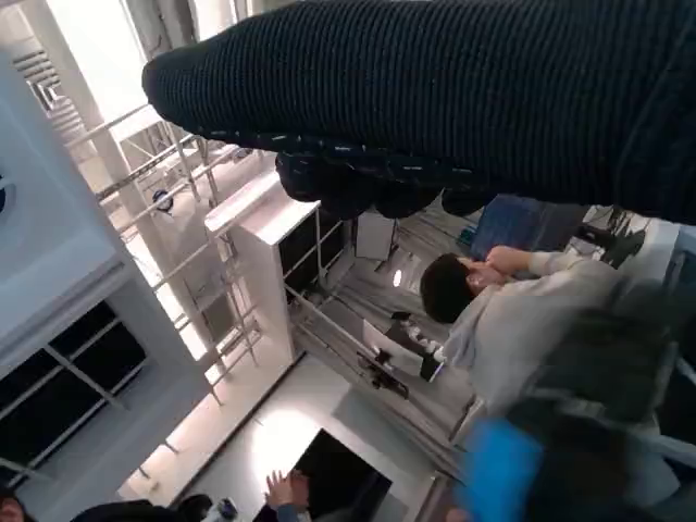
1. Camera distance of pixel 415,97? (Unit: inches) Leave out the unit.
2.5
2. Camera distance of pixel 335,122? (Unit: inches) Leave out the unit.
2.8
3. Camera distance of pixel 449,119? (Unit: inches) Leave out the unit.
2.5
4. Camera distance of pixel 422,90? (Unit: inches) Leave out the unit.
2.5
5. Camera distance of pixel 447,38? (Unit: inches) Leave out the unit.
2.4
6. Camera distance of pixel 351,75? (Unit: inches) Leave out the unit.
2.6
